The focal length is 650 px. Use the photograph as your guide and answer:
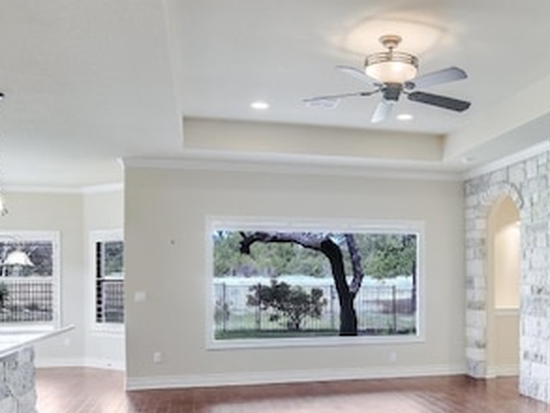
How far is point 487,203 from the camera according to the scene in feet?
27.5

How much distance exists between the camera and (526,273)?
716cm

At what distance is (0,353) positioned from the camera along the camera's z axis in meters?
4.28

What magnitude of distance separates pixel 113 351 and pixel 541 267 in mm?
6781

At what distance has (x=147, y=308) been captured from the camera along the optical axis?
8.38 metres

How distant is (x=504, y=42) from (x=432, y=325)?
4916 millimetres

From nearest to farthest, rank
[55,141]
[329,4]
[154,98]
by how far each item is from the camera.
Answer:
1. [329,4]
2. [154,98]
3. [55,141]

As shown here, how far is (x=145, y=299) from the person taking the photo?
8.40 m

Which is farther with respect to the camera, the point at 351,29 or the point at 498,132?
the point at 498,132

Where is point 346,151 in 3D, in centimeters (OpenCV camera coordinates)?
(90, -67, 807)

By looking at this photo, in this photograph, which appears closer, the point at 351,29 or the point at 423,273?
the point at 351,29

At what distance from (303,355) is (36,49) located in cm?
532

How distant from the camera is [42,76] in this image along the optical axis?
5.23m

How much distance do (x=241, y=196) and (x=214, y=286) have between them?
1.22 metres

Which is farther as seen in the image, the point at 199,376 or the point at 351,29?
the point at 199,376

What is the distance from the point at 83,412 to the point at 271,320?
2603 mm

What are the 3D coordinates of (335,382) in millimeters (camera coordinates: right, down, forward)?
(799, 2336, 8390)

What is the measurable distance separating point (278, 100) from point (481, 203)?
335 centimetres

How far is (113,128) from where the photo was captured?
6.92m

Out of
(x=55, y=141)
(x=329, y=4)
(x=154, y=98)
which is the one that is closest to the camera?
(x=329, y=4)

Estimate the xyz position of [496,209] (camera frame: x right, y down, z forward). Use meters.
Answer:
(3.11, 0.03, 8.75)

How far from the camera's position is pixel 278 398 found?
7323 mm

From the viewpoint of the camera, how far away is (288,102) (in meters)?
6.92
